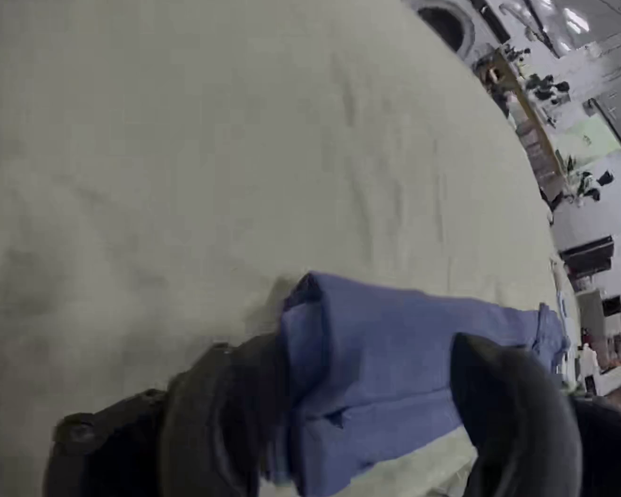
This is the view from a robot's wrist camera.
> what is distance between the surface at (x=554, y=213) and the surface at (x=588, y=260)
They're about 2497 millimetres apart.
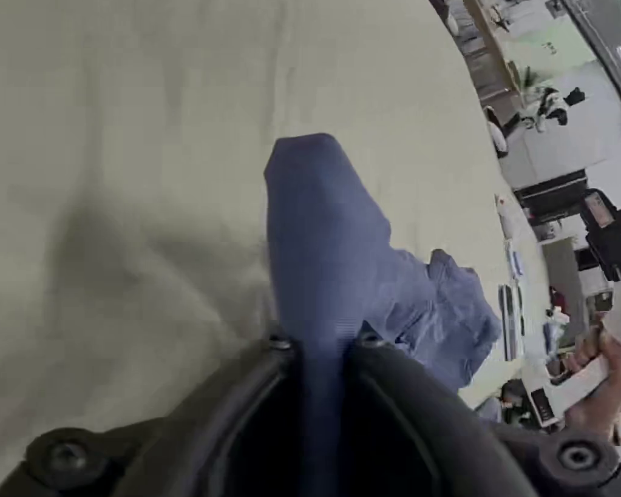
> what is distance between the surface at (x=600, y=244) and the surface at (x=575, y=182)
They're about 6354 millimetres apart.
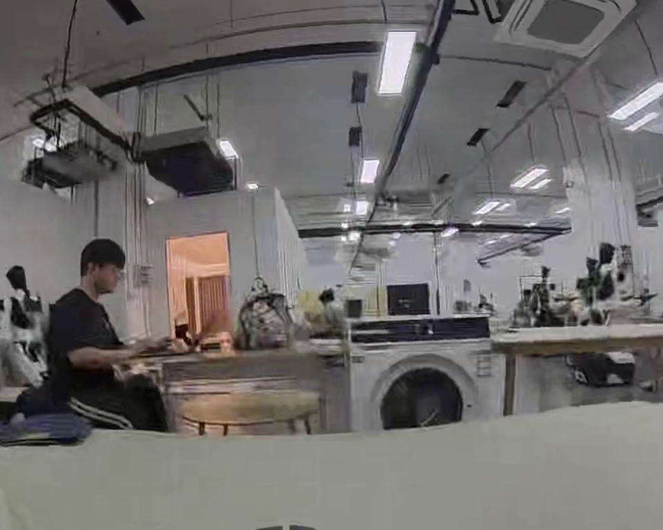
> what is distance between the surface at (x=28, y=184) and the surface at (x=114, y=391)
They're about 4966 millimetres apart.
